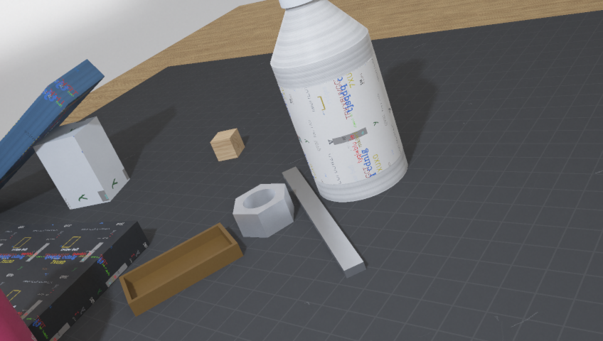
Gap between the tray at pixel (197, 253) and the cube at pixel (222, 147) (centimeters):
13.5 centimetres
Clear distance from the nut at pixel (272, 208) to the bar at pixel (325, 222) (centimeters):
0.5 centimetres
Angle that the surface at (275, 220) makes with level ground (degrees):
90 deg
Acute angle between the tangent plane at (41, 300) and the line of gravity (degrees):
90 deg
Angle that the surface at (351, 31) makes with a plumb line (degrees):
36 deg
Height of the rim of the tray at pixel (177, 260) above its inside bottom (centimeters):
0.8 centimetres
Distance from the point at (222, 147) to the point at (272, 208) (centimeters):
16.5 centimetres
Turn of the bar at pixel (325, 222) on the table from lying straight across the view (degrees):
74 deg
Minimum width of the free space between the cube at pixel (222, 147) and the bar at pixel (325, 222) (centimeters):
8.7 centimetres
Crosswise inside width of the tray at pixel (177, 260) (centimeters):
3.5 centimetres
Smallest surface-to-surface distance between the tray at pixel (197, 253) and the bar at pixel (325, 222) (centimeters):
5.2 centimetres
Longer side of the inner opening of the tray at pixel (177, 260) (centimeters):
7.4 centimetres
